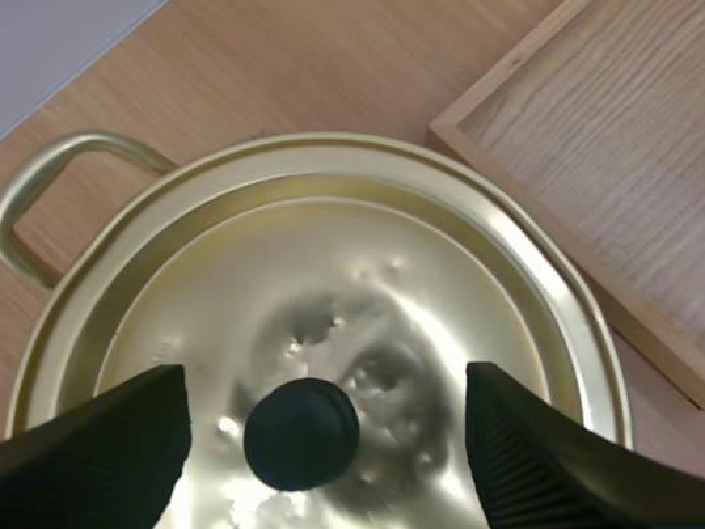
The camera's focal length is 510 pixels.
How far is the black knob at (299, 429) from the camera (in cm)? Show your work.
True size ≈ 2.4 cm
Edge pixels: (288, 382), (314, 487)
Apparent size = √((314 − 288)² + (487 − 382)²) = 108 px
Depth = focal length × true size / apparent size = 510 × 2.4 / 108 = 11.3 cm
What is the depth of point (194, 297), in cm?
15.3
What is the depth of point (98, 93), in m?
0.245
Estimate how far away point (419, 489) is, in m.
0.135
